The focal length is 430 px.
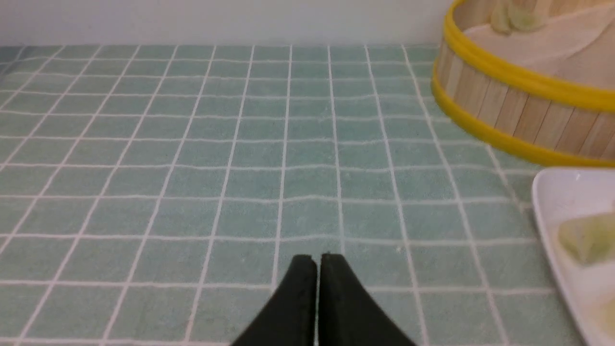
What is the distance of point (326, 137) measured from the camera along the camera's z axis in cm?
39.3

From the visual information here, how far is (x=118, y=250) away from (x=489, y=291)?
0.241 meters

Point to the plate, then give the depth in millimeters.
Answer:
[552,191], 331 millimeters

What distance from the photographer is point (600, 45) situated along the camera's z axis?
0.471 m

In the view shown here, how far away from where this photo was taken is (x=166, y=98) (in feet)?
1.406

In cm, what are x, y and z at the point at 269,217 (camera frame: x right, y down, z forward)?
(-2.9, 2.9, 31.4)

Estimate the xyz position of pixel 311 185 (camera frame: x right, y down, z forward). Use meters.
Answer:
(0.002, 0.005, 0.343)

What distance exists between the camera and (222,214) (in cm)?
31.4

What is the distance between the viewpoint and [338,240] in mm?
302

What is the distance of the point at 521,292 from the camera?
0.914 feet

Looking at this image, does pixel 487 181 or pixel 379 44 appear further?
pixel 379 44

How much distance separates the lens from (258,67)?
48.7cm

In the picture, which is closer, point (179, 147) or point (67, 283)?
point (67, 283)

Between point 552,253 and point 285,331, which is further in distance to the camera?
point 552,253

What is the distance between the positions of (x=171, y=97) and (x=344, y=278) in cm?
37.6

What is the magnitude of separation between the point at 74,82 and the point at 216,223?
10.04 inches

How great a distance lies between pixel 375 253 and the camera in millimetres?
296

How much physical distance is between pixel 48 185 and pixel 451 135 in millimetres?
340
